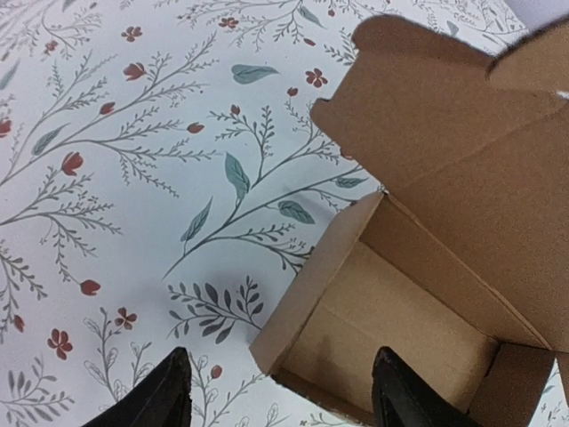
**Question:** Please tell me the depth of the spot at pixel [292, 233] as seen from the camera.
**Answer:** approx. 17.0 cm

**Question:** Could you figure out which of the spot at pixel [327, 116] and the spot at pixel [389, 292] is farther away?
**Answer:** the spot at pixel [389, 292]

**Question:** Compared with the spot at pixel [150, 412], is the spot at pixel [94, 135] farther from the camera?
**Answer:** yes

